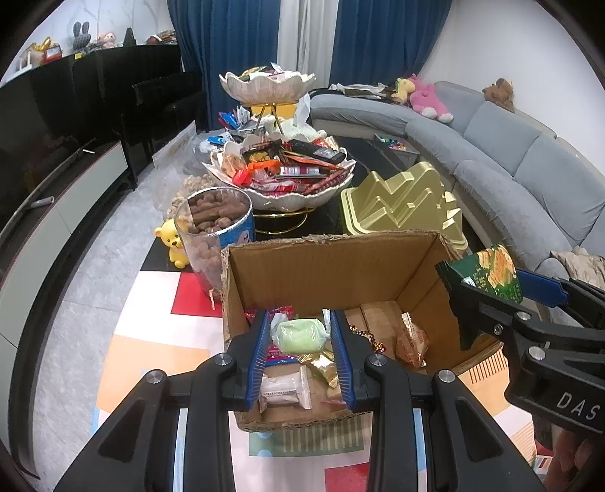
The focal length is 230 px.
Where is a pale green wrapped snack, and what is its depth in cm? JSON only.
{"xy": [301, 335], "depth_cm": 11.3}
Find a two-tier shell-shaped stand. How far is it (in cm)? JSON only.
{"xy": [280, 178], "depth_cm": 36.5}
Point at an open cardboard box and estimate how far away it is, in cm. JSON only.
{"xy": [333, 261], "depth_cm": 23.1}
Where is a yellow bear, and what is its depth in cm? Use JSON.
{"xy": [174, 242], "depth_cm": 33.0}
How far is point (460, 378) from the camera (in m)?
0.251
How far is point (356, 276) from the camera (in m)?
0.259
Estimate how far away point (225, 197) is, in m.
0.290
